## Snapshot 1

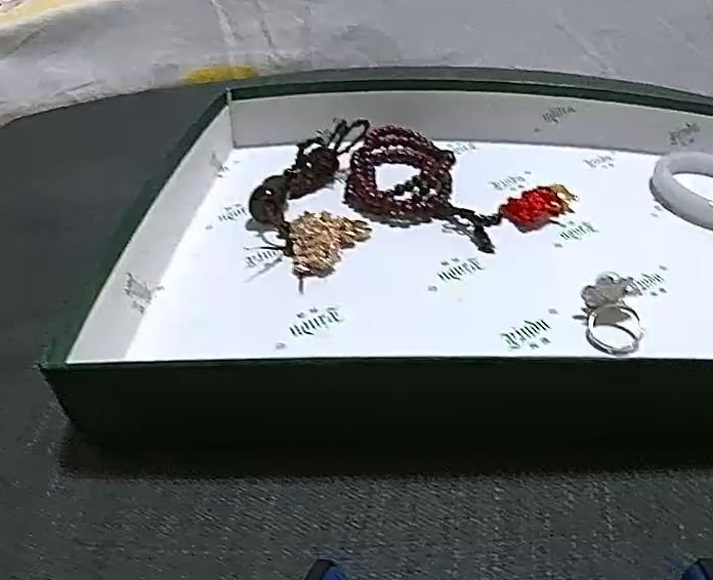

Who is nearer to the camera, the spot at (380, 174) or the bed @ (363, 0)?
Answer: spot at (380, 174)
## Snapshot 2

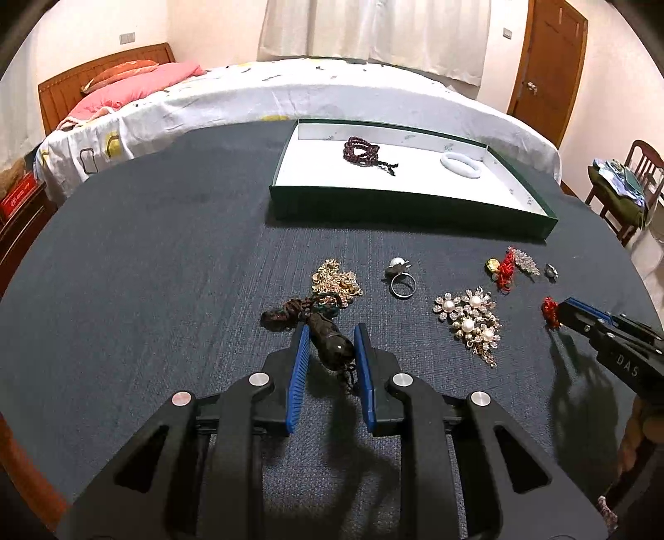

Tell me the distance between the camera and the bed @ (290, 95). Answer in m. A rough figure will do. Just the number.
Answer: 0.48
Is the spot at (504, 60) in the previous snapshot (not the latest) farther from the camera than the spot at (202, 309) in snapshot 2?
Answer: yes
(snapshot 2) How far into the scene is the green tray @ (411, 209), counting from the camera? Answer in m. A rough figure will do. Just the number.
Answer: 0.22
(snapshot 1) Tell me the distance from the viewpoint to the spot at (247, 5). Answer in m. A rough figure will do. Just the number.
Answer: 0.51
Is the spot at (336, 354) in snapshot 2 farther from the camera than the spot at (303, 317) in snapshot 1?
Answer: no
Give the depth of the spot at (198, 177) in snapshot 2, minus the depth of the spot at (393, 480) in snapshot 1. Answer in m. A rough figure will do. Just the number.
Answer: 0.11
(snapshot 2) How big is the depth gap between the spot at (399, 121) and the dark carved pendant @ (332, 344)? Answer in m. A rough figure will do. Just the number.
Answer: 0.39
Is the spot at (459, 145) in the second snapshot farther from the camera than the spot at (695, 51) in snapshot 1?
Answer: no
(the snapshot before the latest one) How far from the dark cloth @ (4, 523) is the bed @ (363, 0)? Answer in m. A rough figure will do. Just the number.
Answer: 0.46
